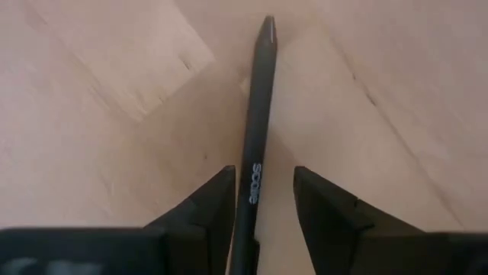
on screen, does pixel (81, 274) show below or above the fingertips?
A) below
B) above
A)
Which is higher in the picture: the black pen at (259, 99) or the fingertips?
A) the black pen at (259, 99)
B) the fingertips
A)
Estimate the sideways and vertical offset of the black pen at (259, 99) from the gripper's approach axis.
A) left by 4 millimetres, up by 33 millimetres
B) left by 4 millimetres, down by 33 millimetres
A)
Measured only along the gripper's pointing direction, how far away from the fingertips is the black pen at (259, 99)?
6 millimetres
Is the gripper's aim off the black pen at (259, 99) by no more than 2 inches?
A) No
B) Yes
B)
